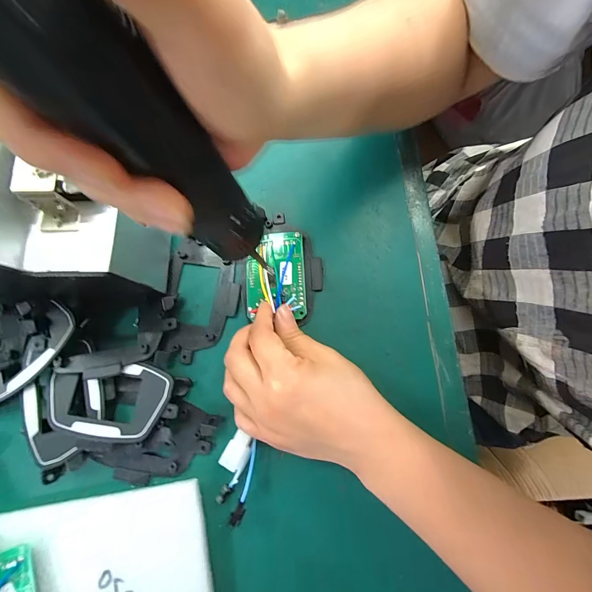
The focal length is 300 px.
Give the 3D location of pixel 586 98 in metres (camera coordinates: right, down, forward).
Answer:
(0.182, -0.124, 0.188)

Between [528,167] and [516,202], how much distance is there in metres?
0.03

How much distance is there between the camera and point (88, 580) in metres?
0.22

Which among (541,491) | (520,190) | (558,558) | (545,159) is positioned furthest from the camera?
(541,491)

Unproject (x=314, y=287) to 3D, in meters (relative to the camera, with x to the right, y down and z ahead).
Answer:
(0.016, -0.007, 0.257)

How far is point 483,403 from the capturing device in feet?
1.16

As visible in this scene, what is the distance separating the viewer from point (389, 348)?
251mm

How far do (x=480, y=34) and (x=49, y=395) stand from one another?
1.347 feet

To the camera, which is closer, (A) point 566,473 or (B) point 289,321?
(B) point 289,321

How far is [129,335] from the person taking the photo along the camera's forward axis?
0.26 metres

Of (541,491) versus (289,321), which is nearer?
(289,321)

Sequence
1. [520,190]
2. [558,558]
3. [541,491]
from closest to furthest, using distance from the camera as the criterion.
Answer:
1. [558,558]
2. [520,190]
3. [541,491]

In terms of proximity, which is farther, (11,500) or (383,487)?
(11,500)

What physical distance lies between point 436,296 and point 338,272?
0.275 ft

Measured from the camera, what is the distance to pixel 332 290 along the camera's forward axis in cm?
26.0

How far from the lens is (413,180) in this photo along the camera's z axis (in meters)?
0.27

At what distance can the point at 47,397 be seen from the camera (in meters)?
0.24

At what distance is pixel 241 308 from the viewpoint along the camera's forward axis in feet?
0.85

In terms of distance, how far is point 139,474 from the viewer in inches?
9.43

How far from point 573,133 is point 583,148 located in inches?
0.55

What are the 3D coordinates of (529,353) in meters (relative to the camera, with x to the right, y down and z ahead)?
(0.193, 0.047, 0.247)

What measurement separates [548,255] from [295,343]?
0.640 feet

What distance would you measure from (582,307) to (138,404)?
33.1 centimetres
